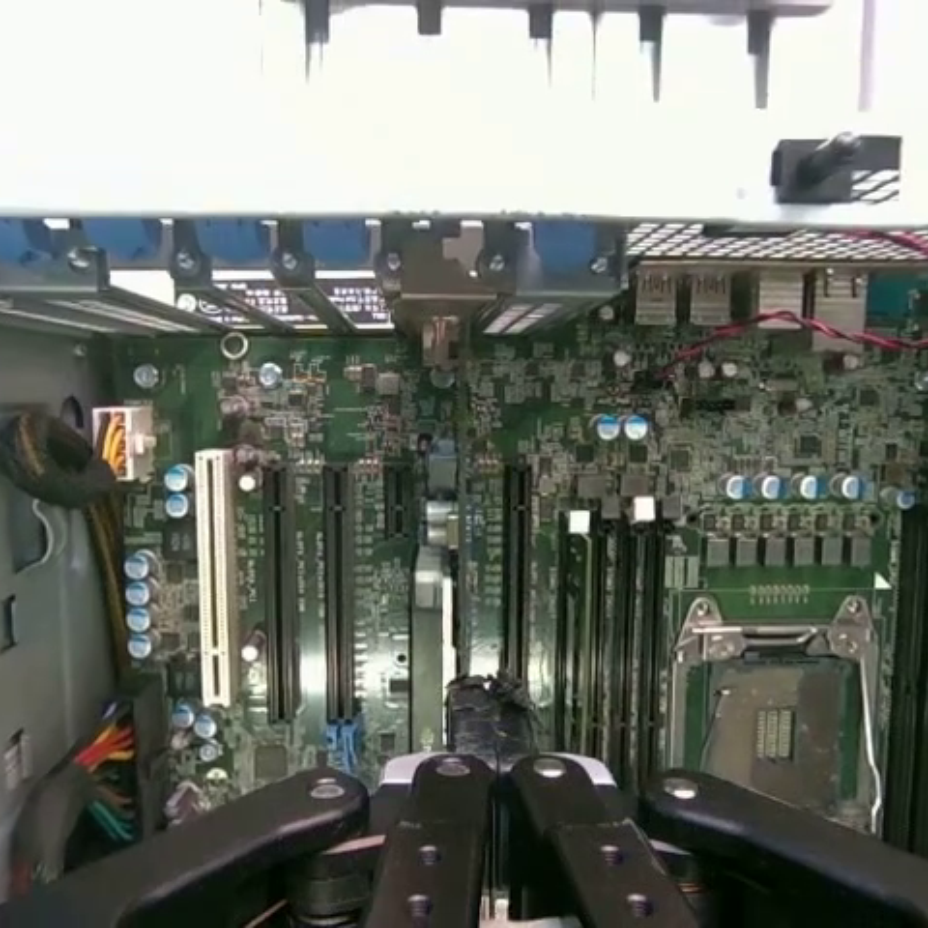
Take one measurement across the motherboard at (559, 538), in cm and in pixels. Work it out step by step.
Actual span ≈ 27.4 cm
Endpoints: (127, 521), (901, 553)
Span in pixels = √((901 − 127)² + (553 − 521)²) = 775 px
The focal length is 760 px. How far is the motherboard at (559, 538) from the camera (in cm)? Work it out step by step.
Depth = focal length × actual span ÷ span in pixels = 760 × 27.4 ÷ 775 = 26.9 cm
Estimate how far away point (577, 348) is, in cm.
26.1
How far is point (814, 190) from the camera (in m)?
0.11
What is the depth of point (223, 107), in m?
0.11
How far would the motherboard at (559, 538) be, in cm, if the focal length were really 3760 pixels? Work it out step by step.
Depth = focal length × actual span ÷ span in pixels = 3760 × 27.4 ÷ 775 = 132.9 cm
